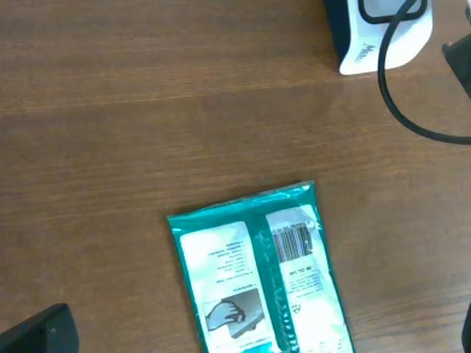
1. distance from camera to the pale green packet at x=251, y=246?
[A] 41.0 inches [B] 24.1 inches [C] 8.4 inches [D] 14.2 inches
D
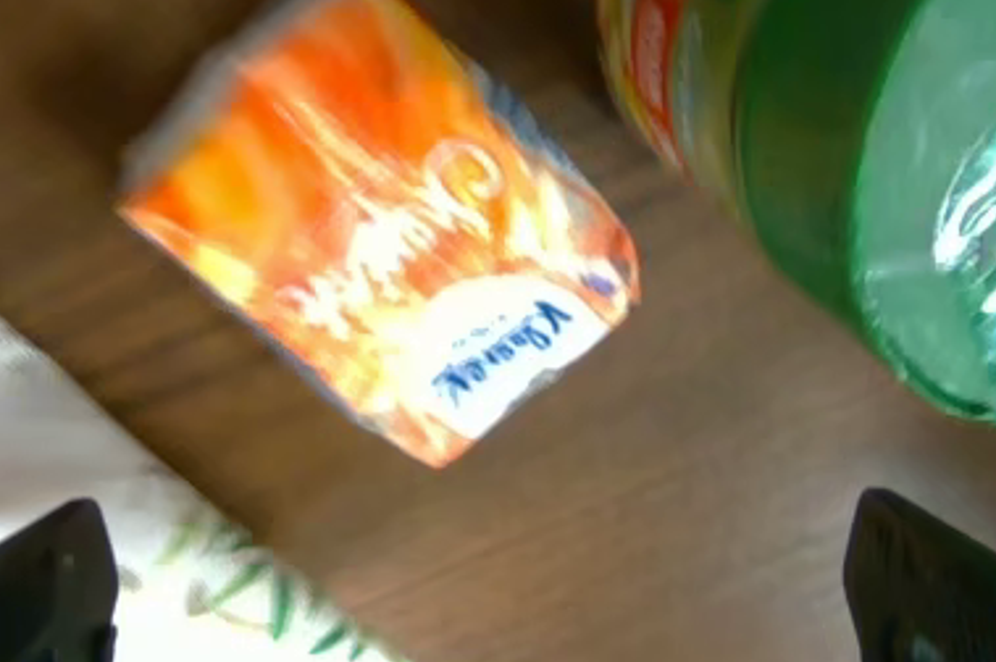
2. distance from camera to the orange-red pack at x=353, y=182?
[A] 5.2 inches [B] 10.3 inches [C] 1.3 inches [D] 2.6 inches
A
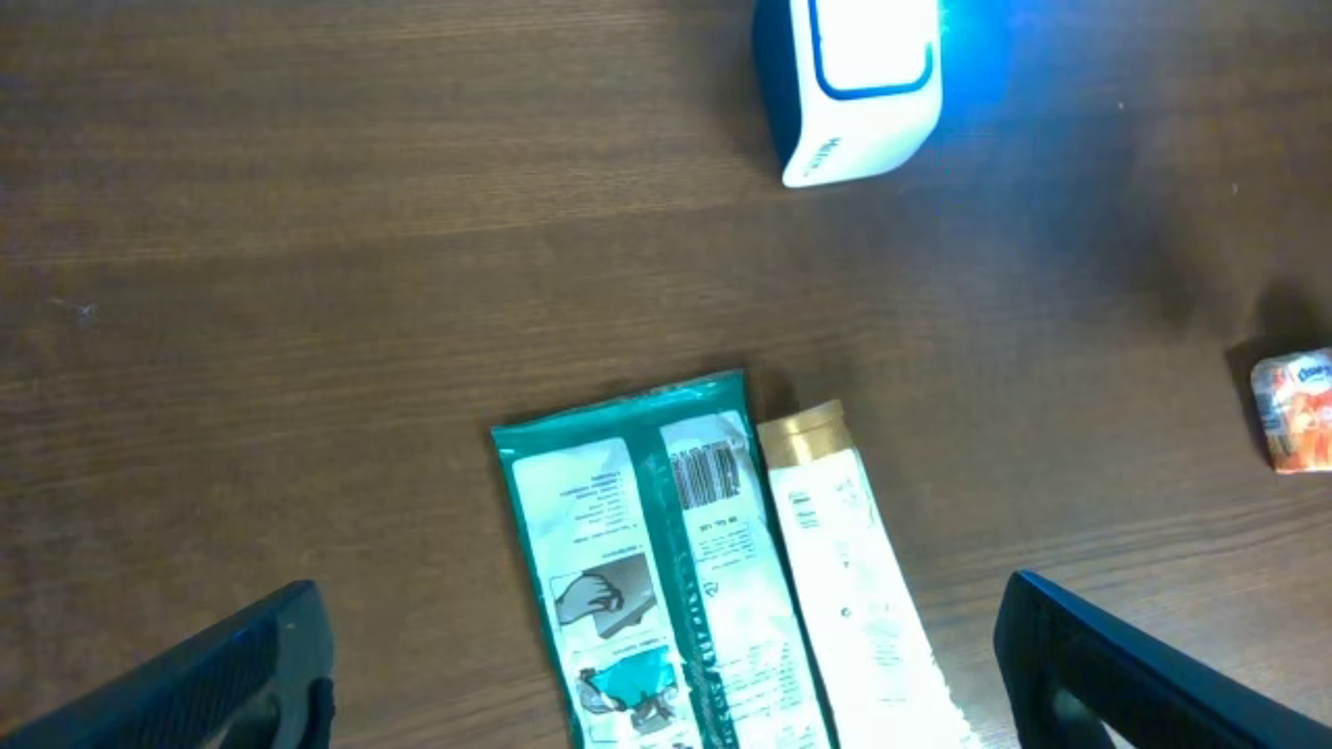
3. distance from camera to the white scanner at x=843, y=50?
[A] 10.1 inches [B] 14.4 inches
B
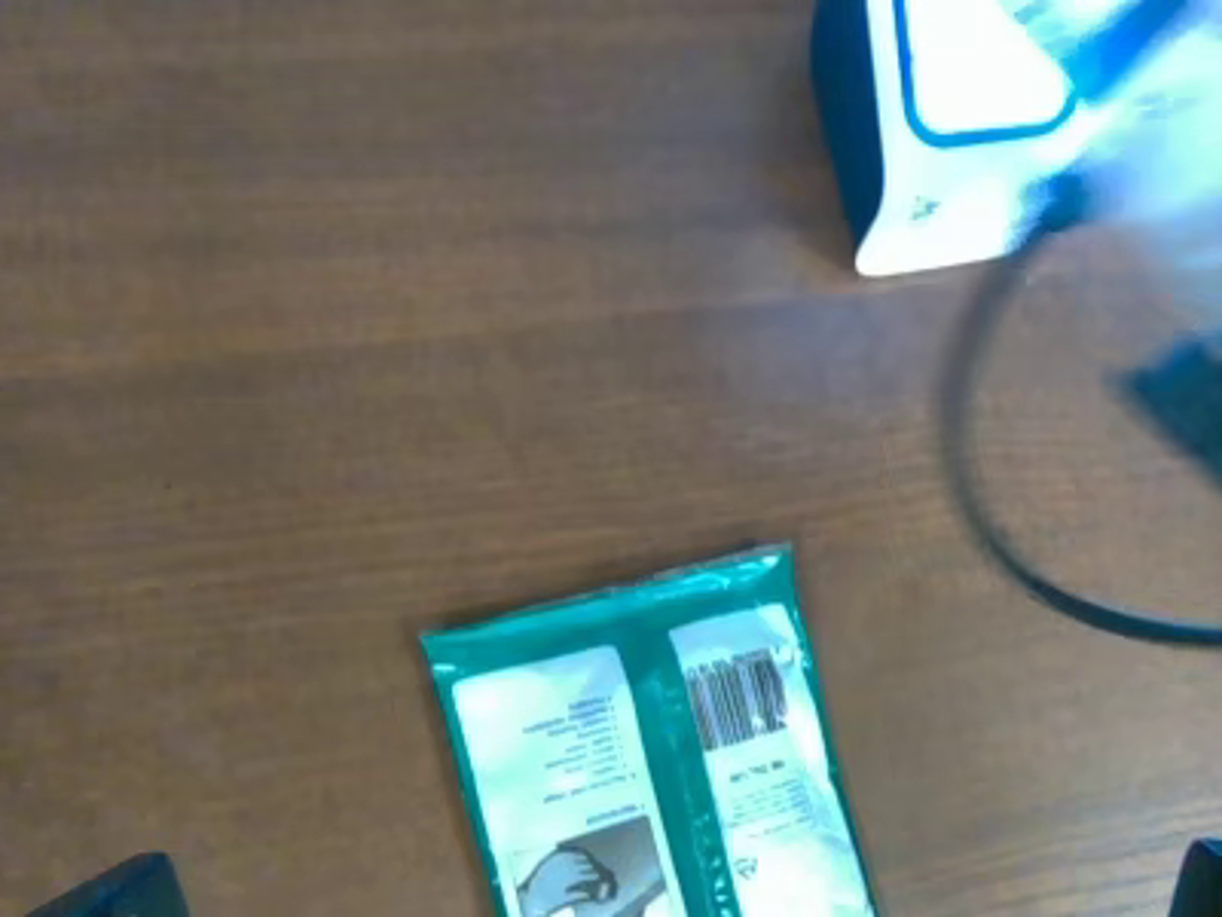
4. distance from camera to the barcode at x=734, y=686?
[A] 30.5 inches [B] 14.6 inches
B
